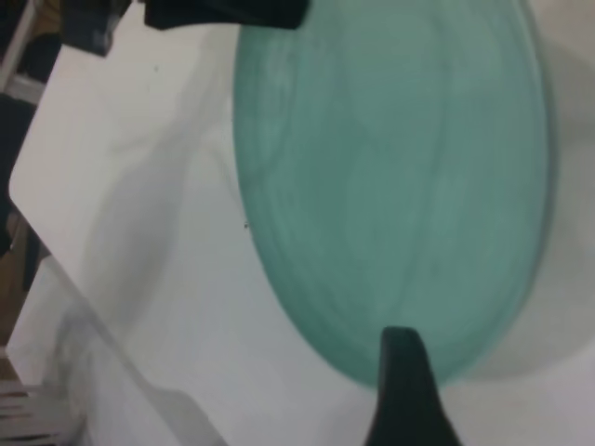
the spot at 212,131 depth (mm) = 485
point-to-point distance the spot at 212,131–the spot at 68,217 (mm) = 229
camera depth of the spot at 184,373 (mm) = 449
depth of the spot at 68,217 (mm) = 616
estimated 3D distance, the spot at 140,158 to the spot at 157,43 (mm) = 119
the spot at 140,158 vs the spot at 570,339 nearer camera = spot at 570,339
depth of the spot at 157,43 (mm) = 567
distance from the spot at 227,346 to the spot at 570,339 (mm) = 238
